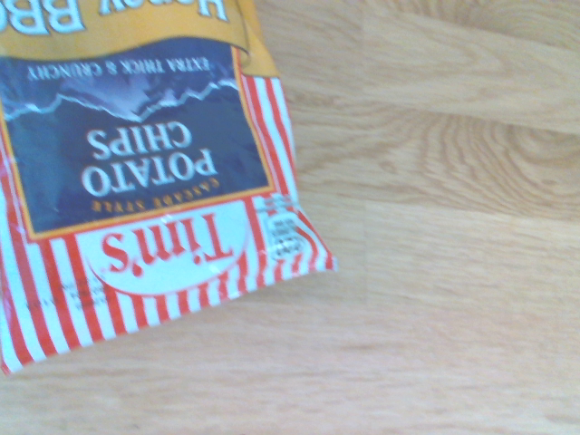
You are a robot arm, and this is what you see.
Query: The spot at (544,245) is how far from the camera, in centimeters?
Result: 29.9 centimeters
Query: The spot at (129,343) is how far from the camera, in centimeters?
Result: 22.7 centimeters
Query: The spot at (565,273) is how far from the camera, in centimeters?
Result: 30.3 centimeters
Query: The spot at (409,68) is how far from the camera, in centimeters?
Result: 28.6 centimeters
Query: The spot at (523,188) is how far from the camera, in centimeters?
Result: 29.9 centimeters
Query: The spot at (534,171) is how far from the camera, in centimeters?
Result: 30.3 centimeters
